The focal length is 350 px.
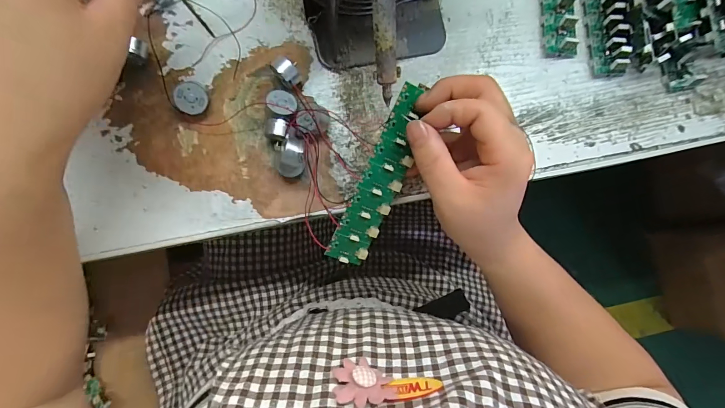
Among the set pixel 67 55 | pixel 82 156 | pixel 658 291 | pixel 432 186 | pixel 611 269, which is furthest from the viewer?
pixel 611 269

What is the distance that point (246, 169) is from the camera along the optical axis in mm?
282

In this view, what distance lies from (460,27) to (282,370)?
301 millimetres

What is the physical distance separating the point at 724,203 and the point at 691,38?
2.533ft

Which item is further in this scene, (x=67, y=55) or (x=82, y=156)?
(x=82, y=156)

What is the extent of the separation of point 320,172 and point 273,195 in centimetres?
4.2

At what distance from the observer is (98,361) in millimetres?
454

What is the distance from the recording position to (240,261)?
0.400m

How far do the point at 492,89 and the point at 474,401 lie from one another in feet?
0.605

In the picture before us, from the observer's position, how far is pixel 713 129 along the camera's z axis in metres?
0.315

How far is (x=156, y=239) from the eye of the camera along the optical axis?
0.271m

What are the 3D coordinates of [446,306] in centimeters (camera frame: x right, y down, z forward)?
(9.4, 11.5, 39.3)

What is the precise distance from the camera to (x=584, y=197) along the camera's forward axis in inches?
46.81

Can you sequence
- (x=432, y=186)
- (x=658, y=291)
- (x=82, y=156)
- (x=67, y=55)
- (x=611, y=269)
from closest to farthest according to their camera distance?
(x=67, y=55)
(x=432, y=186)
(x=82, y=156)
(x=658, y=291)
(x=611, y=269)

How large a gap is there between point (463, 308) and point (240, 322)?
10.07 inches

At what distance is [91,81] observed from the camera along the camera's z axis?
0.560ft

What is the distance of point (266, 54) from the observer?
291 mm

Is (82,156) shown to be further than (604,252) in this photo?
No

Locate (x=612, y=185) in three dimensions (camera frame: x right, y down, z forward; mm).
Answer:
(777, -59, 1093)

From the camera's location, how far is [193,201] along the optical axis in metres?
0.276

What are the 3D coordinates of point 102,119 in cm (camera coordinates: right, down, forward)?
(-20.3, -6.6, 27.5)

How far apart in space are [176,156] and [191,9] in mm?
122

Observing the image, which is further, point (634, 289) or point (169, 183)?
point (634, 289)
